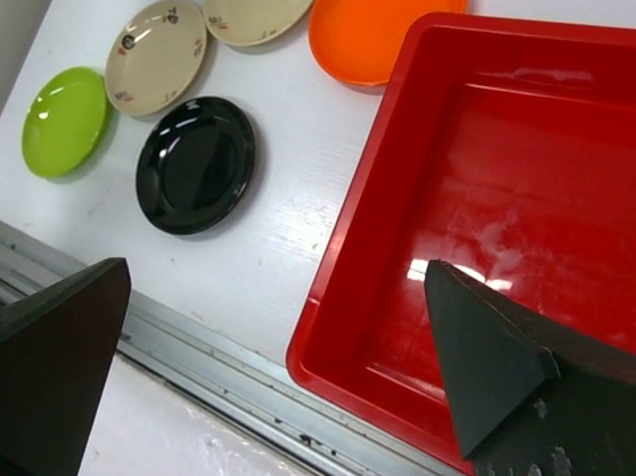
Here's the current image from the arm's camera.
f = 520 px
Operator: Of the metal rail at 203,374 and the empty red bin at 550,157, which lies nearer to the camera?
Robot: The empty red bin, I think.
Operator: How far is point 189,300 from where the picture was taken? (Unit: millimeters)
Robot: Looks like 513 mm.
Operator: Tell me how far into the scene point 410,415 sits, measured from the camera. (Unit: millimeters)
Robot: Around 351 mm.
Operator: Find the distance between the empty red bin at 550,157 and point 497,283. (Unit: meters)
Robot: Estimated: 0.104 m.
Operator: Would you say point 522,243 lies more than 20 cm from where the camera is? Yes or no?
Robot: Yes.
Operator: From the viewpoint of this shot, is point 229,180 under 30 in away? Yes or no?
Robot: Yes.
